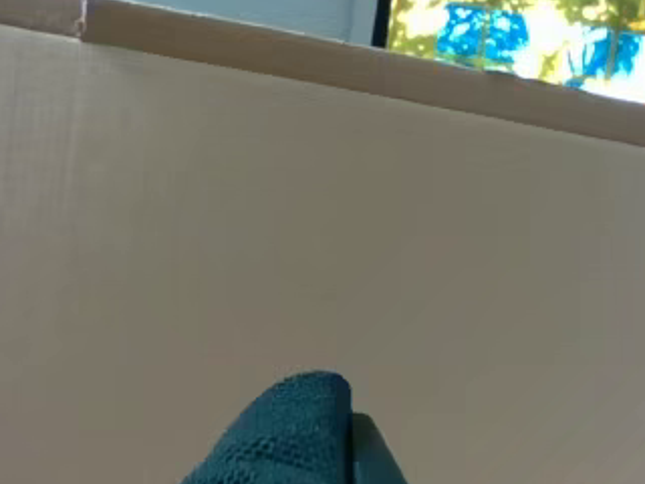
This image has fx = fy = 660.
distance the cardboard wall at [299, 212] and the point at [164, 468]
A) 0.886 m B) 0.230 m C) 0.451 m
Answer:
B) 0.230 m
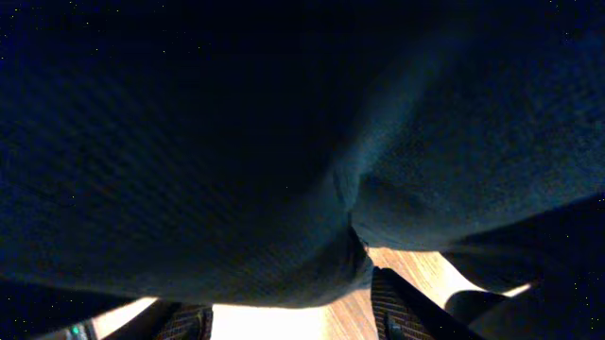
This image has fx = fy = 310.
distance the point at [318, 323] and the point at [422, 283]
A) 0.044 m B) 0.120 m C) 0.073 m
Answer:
B) 0.120 m
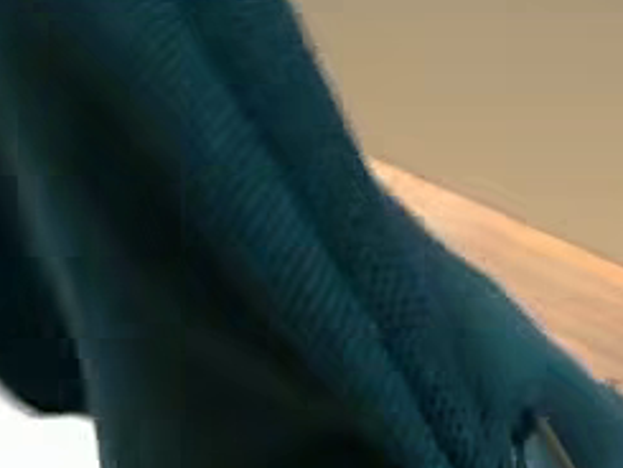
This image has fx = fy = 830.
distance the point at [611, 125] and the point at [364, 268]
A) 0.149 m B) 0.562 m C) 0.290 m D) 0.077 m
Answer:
B) 0.562 m
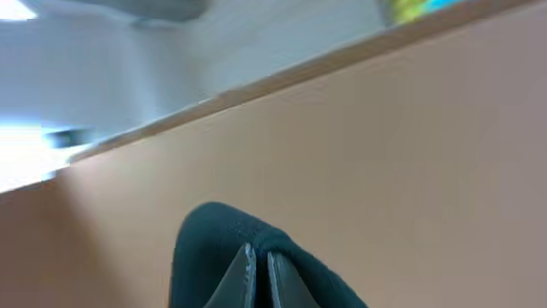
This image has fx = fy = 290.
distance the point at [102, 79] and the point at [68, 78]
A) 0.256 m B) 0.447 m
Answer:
A) 0.256 m
